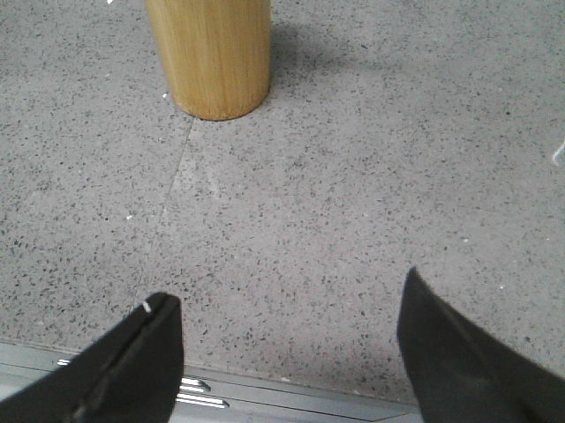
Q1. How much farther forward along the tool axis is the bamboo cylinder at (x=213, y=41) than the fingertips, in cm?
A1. Roughly 18.9 cm.

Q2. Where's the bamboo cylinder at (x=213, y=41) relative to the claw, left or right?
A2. That's left.

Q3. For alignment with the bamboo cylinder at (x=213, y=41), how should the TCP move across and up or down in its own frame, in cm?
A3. It's 4.6 cm to the left and 6.9 cm up.

